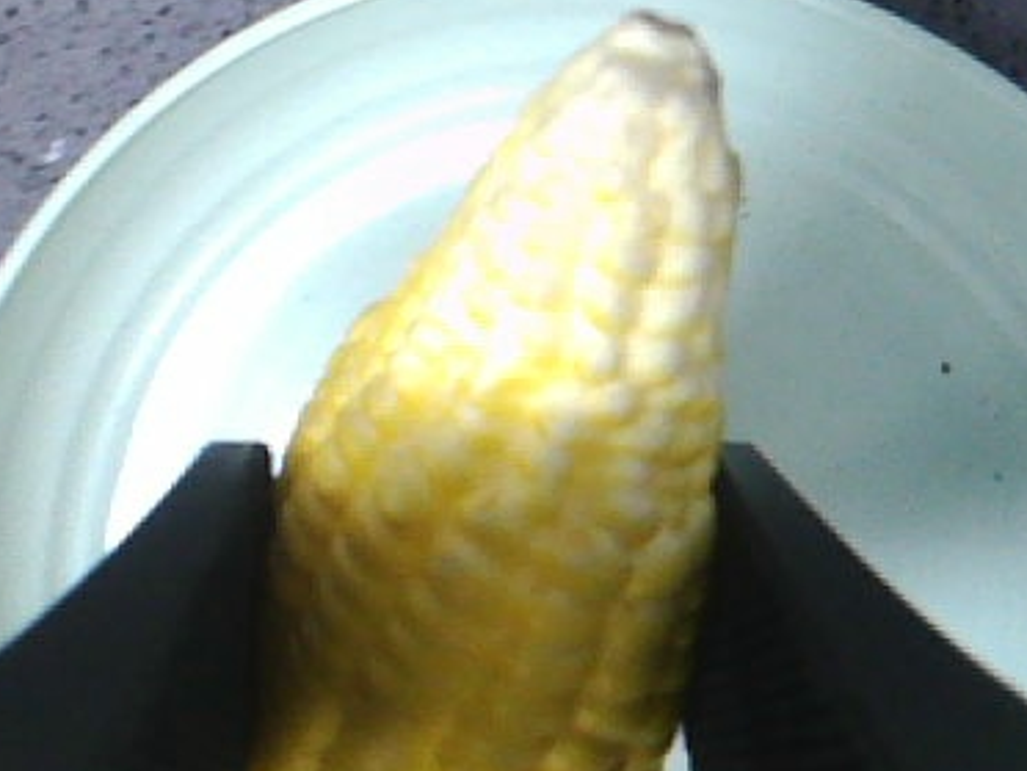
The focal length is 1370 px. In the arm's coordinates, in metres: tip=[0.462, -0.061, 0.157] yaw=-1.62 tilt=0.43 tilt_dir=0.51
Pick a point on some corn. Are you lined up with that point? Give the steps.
Corn: at (495, 493)
Where the gripper would land: (500, 541)
Error right in the image: about 0.005 m
Error up in the image: about 0.009 m
Image right, in the arm's axes = (cos(yaw), sin(yaw)) = (cos(-1.62), sin(-1.62)) = (-0.049, -0.999)
Image up, in the arm's axes = (-sin(yaw), cos(yaw)) = (0.999, -0.049)
Move = error right * image right + error up * image up = 0.005 * (-0.049, -0.999) + 0.009 * (0.999, -0.049) = (0.009, -0.005) m
Target = tip + move = (0.462, -0.061) + (0.009, -0.005) = (0.471, -0.066) m
Distance to move = sqrt(0.009^2 + (-0.005)^2) = 0.010 m
Lined up (within 0.02 m)? 0.010 < 0.02, so yes
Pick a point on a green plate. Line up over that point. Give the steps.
Green plate: at (998, 371)
Where the gripper would land: (500, 541)
Error right in the image: about 0.051 m
Error up in the image: about 0.009 m
Image right, in the arm's axes = (cos(yaw), sin(yaw)) = (cos(-1.62), sin(-1.62)) = (-0.049, -0.999)
Image up, in the arm's axes = (-sin(yaw), cos(yaw)) = (0.999, -0.049)
Move = error right * image right + error up * image up = 0.051 * (-0.049, -0.999) + 0.009 * (0.999, -0.049) = (0.006, -0.051) m
Target = tip + move = (0.462, -0.061) + (0.006, -0.051) = (0.468, -0.112) m
Distance to move = sqrt(0.006^2 + (-0.051)^2) = 0.051 m
Lined up before moving (within 0.02 m)? 0.051 >= 0.02, so no
